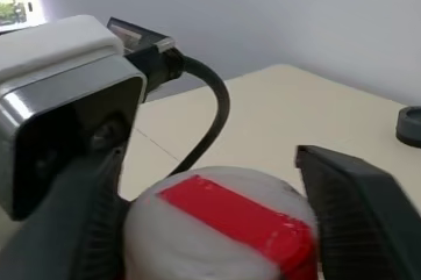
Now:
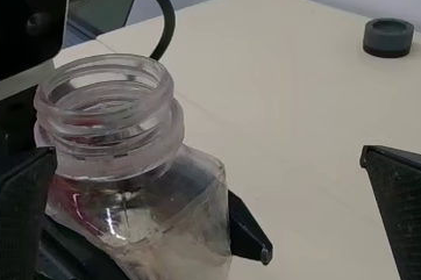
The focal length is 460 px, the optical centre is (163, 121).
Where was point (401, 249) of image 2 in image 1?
on the gripper
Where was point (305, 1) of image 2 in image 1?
[332, 83]
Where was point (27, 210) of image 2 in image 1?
on the gripper
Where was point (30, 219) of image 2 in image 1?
on the gripper
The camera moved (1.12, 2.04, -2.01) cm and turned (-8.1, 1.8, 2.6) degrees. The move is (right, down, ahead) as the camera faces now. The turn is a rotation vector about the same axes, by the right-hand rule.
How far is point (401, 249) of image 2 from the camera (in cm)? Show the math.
In image 1: it moves with the camera, so can't triangulate
Depth by eye ≈ 8.8 cm
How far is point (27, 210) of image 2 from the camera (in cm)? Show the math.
In image 1: it moves with the camera, so can't triangulate
Depth by eye ≈ 8.3 cm
